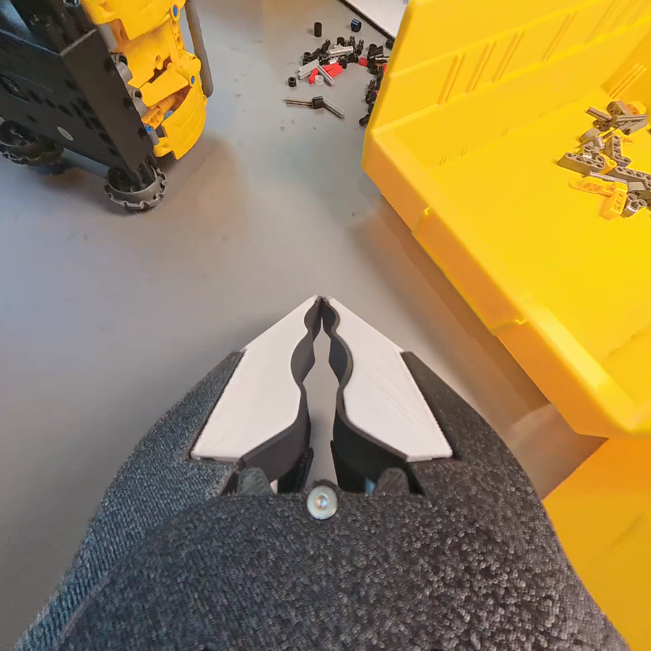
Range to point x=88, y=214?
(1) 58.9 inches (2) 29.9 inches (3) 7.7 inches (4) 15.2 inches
3
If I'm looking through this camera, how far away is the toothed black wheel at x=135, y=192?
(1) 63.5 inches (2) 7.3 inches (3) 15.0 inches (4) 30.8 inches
2
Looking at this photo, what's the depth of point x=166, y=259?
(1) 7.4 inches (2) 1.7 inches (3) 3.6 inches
1
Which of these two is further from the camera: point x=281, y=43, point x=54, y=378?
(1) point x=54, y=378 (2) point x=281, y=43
2
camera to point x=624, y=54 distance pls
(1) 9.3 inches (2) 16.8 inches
1
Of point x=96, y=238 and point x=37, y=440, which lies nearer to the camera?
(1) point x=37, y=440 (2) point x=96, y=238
1
